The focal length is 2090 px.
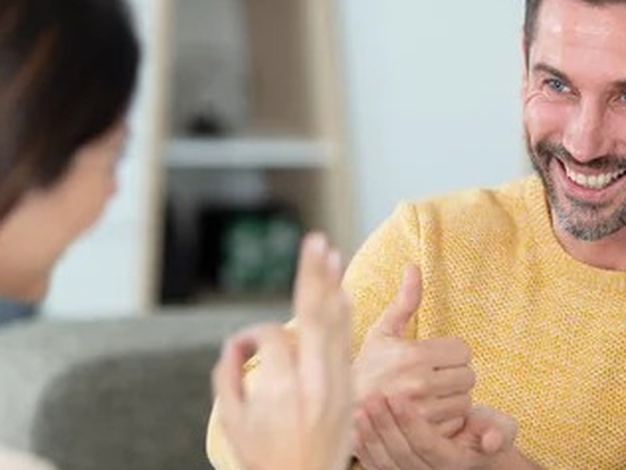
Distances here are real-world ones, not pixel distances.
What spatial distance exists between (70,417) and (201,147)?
1.84 metres

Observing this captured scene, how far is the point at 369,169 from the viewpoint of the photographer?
15.1 feet

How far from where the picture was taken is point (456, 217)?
1854 millimetres

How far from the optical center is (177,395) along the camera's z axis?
2.82m

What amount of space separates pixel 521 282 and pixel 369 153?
9.16ft

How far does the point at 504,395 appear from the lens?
5.85ft

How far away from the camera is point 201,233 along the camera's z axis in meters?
4.76

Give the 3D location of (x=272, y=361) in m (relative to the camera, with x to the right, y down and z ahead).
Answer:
(-0.02, 0.07, 1.19)

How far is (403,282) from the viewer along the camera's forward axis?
5.64ft

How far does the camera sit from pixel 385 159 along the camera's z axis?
15.1 ft

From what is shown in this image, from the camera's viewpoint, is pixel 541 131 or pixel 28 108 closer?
pixel 28 108

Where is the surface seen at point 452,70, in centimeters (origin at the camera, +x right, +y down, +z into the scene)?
(31, -36, 460)

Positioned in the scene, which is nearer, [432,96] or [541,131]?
[541,131]

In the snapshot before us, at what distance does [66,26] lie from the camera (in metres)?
1.12

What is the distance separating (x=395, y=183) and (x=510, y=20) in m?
0.44

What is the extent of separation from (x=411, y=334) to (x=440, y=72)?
9.23 ft

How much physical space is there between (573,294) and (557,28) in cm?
23

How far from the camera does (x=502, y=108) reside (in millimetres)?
4636

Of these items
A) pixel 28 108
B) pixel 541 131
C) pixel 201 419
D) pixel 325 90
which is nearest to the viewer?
pixel 28 108

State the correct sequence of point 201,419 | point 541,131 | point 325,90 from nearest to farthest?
point 541,131 < point 201,419 < point 325,90

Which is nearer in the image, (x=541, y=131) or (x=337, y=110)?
(x=541, y=131)

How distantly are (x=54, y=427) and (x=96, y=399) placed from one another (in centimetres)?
7

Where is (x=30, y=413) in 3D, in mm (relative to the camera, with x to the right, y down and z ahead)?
(-372, 235, 2751)
